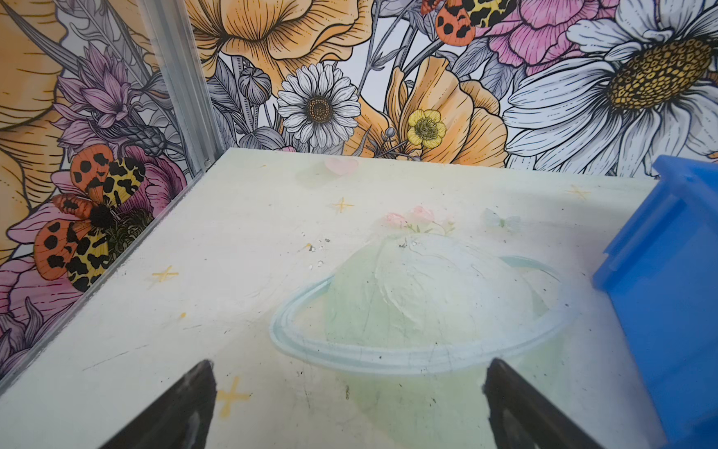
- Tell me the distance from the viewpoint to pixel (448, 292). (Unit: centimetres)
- Approximately 25.9cm.
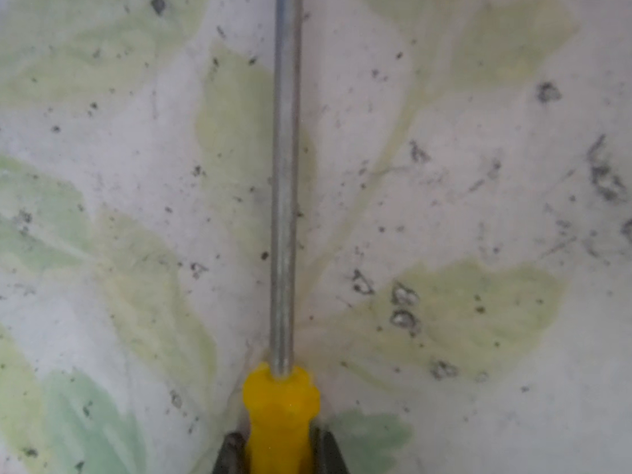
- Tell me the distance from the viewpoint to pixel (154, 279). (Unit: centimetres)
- Approximately 8.8cm.
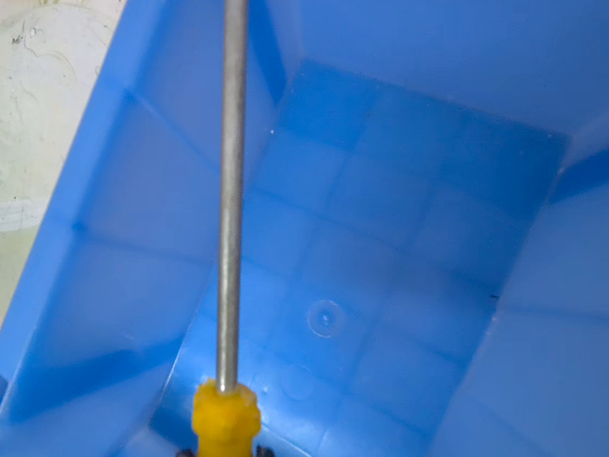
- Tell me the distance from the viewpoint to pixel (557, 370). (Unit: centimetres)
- Approximately 12.4cm.
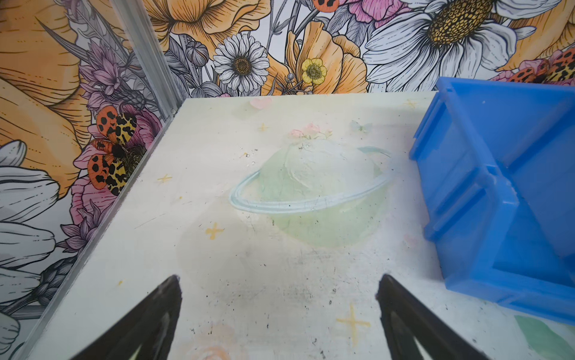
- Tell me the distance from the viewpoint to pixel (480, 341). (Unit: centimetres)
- Approximately 18.6cm.
